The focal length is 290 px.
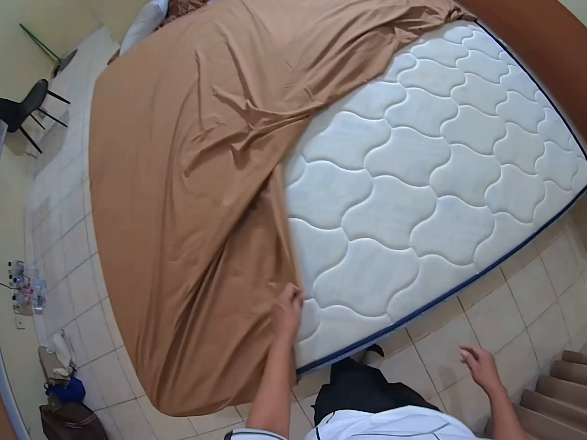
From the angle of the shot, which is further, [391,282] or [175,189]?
[175,189]

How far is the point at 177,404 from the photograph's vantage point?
68.4cm

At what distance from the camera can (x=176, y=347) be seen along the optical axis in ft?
2.403

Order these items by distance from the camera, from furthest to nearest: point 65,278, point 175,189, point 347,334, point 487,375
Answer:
point 65,278 → point 175,189 → point 347,334 → point 487,375

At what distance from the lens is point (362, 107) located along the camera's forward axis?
88.4 cm

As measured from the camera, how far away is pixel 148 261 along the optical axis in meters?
0.811

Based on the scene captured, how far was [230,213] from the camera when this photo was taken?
0.793m

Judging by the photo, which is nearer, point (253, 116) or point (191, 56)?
point (253, 116)

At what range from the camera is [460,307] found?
44.23 inches

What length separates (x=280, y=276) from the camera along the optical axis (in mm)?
750

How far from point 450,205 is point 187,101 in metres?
0.983

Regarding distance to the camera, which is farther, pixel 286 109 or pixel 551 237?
pixel 551 237

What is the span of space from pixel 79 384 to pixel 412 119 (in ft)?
7.615

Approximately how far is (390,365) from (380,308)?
604 millimetres

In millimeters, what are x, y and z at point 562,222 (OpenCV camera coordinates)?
(1580, -33, 1130)

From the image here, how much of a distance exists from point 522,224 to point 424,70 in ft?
2.232

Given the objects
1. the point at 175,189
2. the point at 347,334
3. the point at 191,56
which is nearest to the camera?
the point at 347,334

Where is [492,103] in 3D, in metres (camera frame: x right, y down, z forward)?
(0.760, -0.484, 0.859)

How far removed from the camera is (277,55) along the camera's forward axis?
37.51 inches

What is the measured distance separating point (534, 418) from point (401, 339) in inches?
30.87

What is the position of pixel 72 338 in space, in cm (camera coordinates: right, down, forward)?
(-146.2, 70.1, 131.9)

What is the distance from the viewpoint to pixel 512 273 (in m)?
1.121

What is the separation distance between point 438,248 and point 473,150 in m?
0.398
